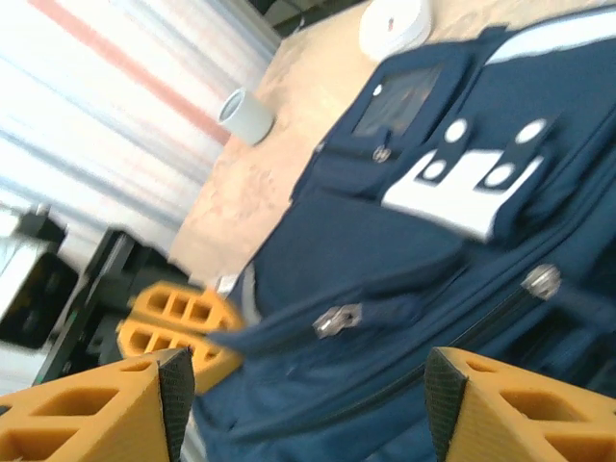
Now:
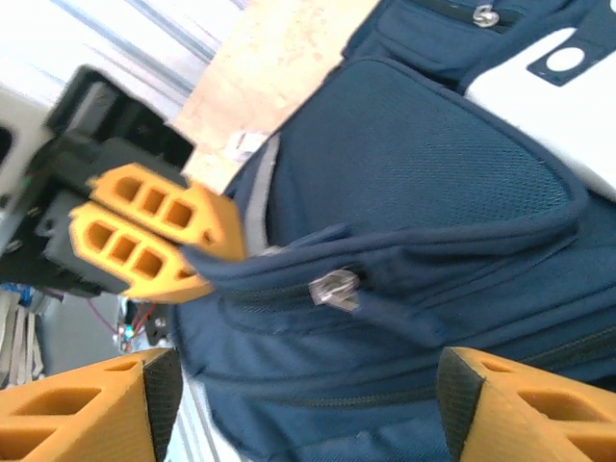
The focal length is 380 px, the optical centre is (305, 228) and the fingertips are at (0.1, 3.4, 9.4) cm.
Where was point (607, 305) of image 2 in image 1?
[491, 293]
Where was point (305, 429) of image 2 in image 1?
[323, 457]
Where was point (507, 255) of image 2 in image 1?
[428, 285]
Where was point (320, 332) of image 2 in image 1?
[320, 365]
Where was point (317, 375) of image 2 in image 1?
[322, 392]
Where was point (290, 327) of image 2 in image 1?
[298, 366]
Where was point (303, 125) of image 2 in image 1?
[272, 250]
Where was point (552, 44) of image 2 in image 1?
[425, 163]
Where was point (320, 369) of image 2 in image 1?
[324, 387]
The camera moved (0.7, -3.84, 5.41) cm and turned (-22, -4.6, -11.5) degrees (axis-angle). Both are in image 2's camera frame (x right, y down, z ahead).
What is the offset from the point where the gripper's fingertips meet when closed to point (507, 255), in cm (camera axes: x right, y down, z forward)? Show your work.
In image 1: (428, 285)
Lens distortion: small
Corrected for the turn = (428, 285) rotated by (22, 4.6, 11.5) degrees = (464, 165)
Parallax in y = 165 − 255 = -90 px
Pixels from centre = 165 − 228 = -63 px
Depth = (focal length × move down − pixels from centre × move ahead) / parallax = (380 × (-3.84) − (-63) × 5.41) / (-90) = (-1459.2 − (-340.83)) / (-90) = -1118.37 / (-90) = 12.4 cm
Right of the camera = (x − centre x) × depth / focal length = (507 − 305) × 12.4 / 380 = 6.6 cm
Down from the camera = (y − centre y) × depth / focal length = (255 − 228) × 12.4 / 380 = 0.9 cm
From the fingertips = (right, down, depth) − fingertips = (6.6, 0.9, 12.4) − (0.1, 3.4, 9.4) = (6.5, -2.5, 3.0) cm
Between the fingers? no
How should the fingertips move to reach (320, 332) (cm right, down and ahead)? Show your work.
In image 1: (320, 365)
Lens distortion: small
Corrected for the turn = (320, 365) rotated by (22, 4.6, 11.5) degrees = (337, 218)
Parallax in y = 218 − 332 = -114 px
Pixels from centre = 218 − 228 = -10 px
Depth = (focal length × move down − pixels from centre × move ahead) / parallax = (380 × (-3.84) − (-10) × 5.41) / (-114) = (-1459.2 − (-54.1)) / (-114) = -1405.1 / (-114) = 12.3 cm
Right of the camera = (x − centre x) × depth / focal length = (320 − 305) × 12.3 / 380 = 0.5 cm
Down from the camera = (y − centre y) × depth / focal length = (332 − 228) × 12.3 / 380 = 3.4 cm
From the fingertips = (right, down, depth) − fingertips = (0.5, 3.4, 12.3) − (0.1, 3.4, 9.4) = (0.4, 0.0, 2.9) cm
Between the fingers? no
